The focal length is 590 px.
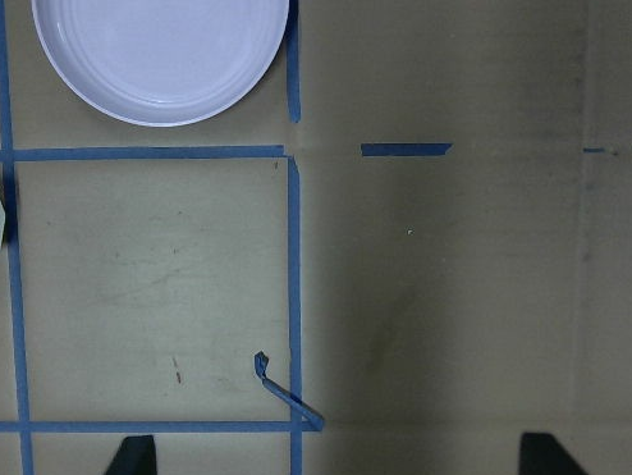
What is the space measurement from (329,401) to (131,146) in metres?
0.276

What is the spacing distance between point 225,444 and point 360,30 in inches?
14.63

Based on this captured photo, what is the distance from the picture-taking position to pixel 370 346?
20.18 inches

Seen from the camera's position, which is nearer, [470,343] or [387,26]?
[387,26]

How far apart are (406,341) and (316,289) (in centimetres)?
8.9

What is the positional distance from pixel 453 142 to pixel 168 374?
313 millimetres

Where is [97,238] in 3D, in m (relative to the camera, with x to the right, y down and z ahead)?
(-0.185, 0.001, 0.497)

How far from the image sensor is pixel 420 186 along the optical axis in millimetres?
492

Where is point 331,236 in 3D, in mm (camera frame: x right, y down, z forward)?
(13, -1, 498)

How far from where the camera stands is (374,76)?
1.570ft

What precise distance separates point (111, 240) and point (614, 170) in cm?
42.2

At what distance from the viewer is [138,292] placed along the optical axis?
0.504 m

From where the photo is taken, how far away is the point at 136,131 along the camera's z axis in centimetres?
48.4

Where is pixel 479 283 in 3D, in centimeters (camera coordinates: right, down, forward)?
(13.7, 3.9, 50.5)

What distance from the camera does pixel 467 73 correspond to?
47.9 centimetres

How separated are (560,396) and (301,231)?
266mm

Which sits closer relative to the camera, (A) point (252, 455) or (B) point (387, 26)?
(B) point (387, 26)

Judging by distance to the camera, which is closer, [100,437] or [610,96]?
[610,96]

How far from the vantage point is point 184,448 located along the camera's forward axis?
20.67 inches

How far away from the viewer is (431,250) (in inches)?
19.70

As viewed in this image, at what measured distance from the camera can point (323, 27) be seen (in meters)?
0.472
